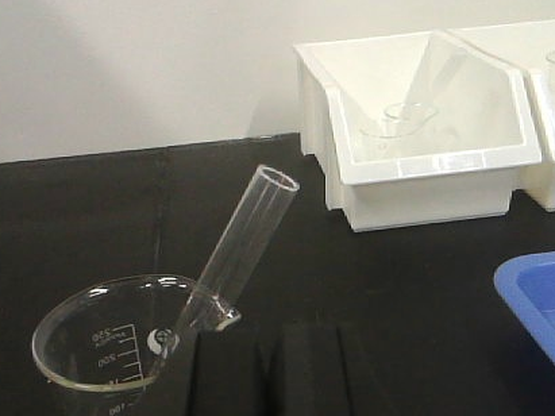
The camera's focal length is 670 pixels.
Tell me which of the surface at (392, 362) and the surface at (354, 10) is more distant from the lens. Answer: surface at (354, 10)
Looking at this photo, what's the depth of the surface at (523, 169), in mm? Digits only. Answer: 559
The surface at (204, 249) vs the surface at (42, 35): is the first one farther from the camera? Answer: No
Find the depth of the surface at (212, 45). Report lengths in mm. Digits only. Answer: 717
